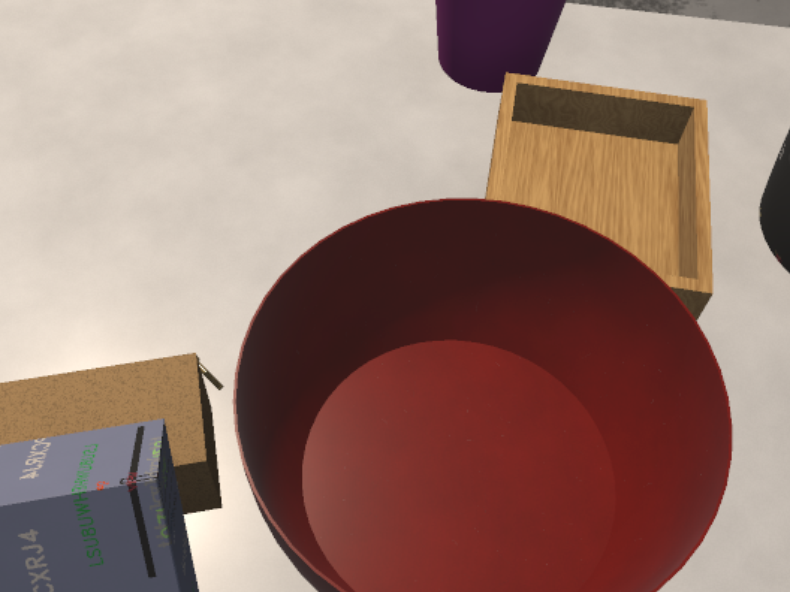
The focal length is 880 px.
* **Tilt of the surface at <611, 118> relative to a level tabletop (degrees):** 90 degrees
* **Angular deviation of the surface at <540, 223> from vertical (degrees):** 1 degree
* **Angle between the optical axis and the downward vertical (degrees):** 35 degrees
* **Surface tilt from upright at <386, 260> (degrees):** 9 degrees
